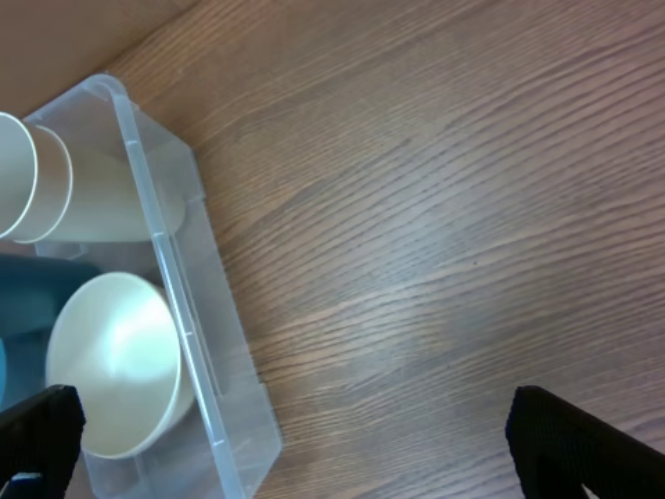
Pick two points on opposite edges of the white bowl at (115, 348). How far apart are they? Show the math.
Physical size: about 17.1 cm
Opposite edges: (87, 282), (142, 449)
Size in the image = sqrt((142 - 87)^2 + (449 - 282)^2) = 176 px
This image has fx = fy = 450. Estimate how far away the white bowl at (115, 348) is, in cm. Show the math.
Distance from the camera = focal length * physical size / size in the image = 450 * 17.1 / 176 = 43.7 cm
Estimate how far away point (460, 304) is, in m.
0.395
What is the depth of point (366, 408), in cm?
41.7
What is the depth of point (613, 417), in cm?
35.2
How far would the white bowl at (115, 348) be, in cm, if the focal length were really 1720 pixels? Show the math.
Distance from the camera = focal length * physical size / size in the image = 1720 * 17.1 / 176 = 167.1 cm
